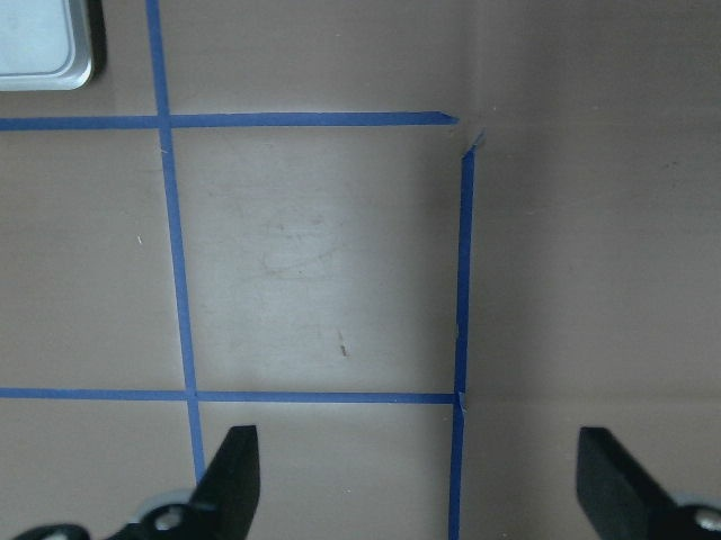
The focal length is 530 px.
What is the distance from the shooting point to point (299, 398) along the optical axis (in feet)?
1.52

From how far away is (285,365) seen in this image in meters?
0.46

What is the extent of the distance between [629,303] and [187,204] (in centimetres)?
36.9

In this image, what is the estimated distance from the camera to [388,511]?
49.3cm

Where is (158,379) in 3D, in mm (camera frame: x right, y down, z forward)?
(-186, 98, 463)

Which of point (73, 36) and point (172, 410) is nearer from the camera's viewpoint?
point (73, 36)

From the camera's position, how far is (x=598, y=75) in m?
0.39

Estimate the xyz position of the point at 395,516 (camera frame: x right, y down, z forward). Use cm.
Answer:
(2.5, 23.4, 49.5)

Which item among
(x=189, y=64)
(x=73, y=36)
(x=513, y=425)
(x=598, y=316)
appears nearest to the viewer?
(x=73, y=36)

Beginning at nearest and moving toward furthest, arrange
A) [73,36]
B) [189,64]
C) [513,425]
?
[73,36] → [189,64] → [513,425]

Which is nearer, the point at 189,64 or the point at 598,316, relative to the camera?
the point at 189,64

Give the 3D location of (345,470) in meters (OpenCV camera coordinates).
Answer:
(-0.022, 0.186, 0.482)

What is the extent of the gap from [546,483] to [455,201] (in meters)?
0.28

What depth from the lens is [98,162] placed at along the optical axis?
41.5 cm

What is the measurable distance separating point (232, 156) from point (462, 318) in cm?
22.8

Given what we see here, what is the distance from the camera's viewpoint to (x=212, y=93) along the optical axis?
399 millimetres

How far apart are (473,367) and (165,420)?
27.9 cm

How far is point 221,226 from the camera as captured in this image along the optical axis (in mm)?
426

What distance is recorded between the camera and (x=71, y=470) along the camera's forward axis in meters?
0.49

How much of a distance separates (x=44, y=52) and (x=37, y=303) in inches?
8.12

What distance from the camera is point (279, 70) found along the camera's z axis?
0.39 metres

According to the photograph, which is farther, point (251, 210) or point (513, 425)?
point (513, 425)

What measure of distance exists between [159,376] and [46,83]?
247 millimetres
